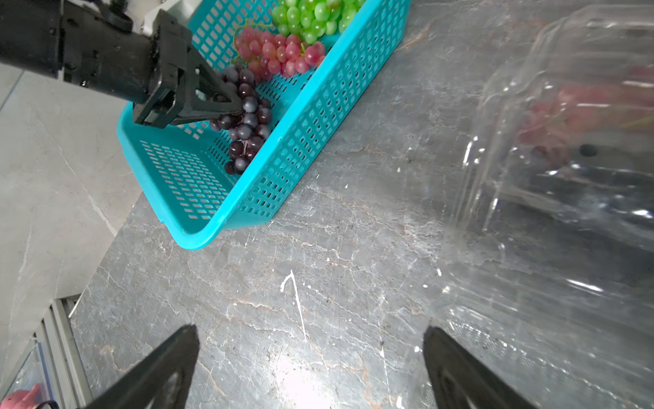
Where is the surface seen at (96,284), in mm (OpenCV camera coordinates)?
(-408, 132, 387)

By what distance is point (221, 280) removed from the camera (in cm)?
29.4

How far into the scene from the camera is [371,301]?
226mm

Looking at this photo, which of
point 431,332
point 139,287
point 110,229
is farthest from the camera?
point 110,229

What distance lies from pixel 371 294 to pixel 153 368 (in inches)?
7.57

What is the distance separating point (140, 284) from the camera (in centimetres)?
34.6

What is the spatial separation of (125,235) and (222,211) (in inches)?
13.51

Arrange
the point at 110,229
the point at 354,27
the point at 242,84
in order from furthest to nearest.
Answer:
the point at 110,229
the point at 242,84
the point at 354,27

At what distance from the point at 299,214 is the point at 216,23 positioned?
0.888ft

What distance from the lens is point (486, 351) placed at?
0.189 metres

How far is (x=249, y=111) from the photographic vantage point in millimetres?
287

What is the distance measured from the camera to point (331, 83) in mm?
212

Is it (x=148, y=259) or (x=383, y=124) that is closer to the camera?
(x=383, y=124)

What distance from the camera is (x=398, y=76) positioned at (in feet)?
0.907

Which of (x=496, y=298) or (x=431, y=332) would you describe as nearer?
(x=431, y=332)

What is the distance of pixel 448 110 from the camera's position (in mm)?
246

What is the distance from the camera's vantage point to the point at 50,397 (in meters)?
0.353

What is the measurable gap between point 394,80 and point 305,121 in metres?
0.133

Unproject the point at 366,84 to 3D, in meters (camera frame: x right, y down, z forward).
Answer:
(0.045, -0.129, 0.273)

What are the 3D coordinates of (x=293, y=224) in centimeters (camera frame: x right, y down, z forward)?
(-4.1, 2.3, 27.6)

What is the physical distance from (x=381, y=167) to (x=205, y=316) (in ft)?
0.902

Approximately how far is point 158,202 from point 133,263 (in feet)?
0.758

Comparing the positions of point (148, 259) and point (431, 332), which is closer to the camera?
point (431, 332)
